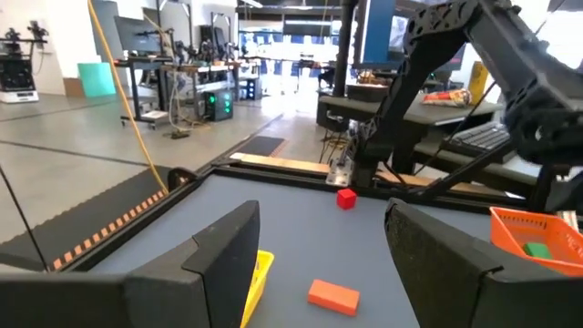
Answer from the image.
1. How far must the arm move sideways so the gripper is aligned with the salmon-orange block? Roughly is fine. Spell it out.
right four centimetres
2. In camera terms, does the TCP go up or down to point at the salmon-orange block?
down
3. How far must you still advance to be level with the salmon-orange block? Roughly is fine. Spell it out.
twenty centimetres
